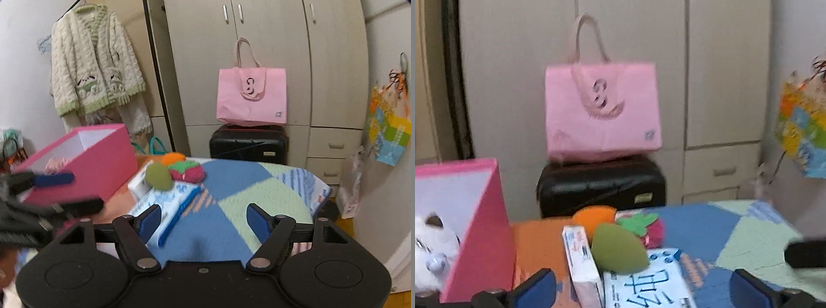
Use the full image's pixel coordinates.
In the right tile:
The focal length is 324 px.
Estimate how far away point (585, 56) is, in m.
0.889
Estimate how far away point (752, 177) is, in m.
1.249
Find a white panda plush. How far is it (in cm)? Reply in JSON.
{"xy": [421, 249], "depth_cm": 23.3}
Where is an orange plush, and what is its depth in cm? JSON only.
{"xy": [594, 216], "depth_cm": 34.7}
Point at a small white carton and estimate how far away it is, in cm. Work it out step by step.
Position in the image: (582, 273)
Opposite edges: (570, 275), (596, 267)
Span in pixels = √((596 - 570)² + (275 - 267)²) = 27 px
Real span ≈ 2.3 cm
Distance = focal length × real span / span in pixels = 324 × 2.3 / 27 = 27.6 cm
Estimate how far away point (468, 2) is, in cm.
70.9
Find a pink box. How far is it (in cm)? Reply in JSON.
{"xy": [474, 230], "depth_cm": 19.8}
